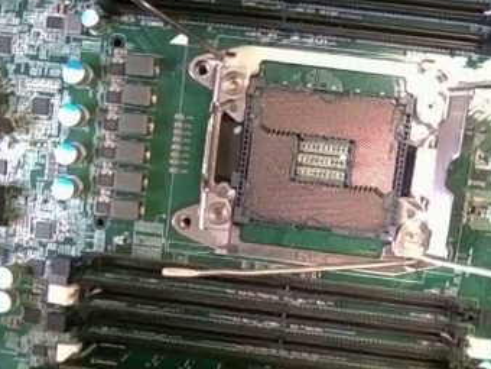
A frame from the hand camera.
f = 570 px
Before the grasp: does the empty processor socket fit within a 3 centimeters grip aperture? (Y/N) N
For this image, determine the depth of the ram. 21.2 centimeters
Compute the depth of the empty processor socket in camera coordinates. 20.7 centimeters
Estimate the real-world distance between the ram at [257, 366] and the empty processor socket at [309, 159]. 7.9 centimeters
